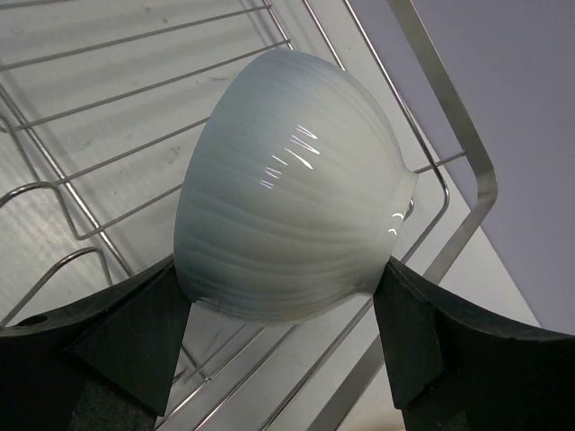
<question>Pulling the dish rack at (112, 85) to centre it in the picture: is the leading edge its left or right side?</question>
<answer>right</answer>
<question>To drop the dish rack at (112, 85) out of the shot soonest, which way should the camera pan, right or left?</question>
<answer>right</answer>
